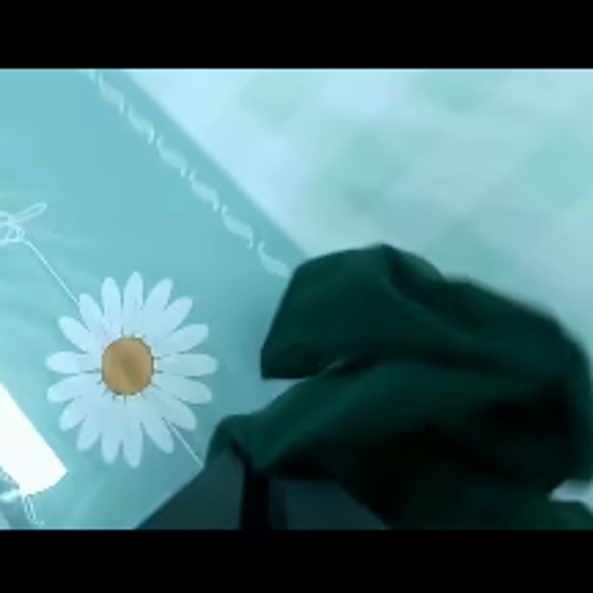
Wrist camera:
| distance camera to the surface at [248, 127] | 0.396 m |
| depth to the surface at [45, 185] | 0.430 m |
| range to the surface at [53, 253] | 0.422 m |
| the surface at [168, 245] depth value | 0.401 m |
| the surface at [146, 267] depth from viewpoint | 0.401 m |
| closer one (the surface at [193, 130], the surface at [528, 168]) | the surface at [528, 168] |
